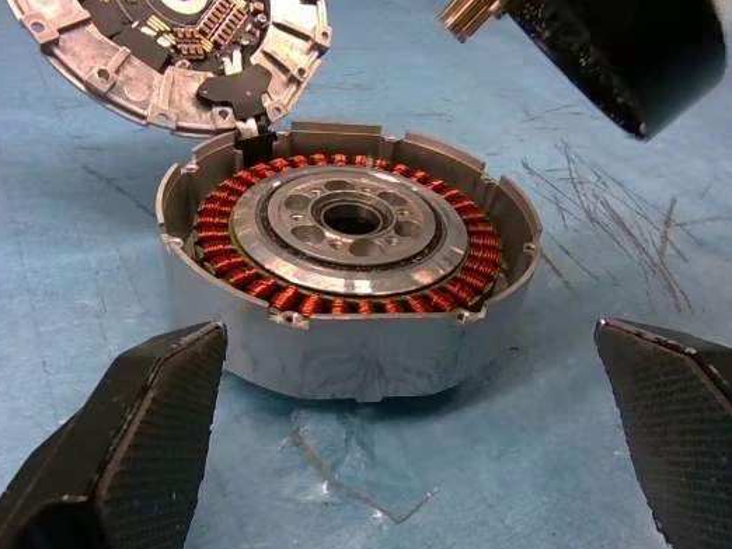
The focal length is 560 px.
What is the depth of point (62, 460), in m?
0.062
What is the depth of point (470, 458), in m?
0.126
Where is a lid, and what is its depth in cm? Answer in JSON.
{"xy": [192, 44], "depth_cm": 16.3}
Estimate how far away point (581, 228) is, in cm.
21.3
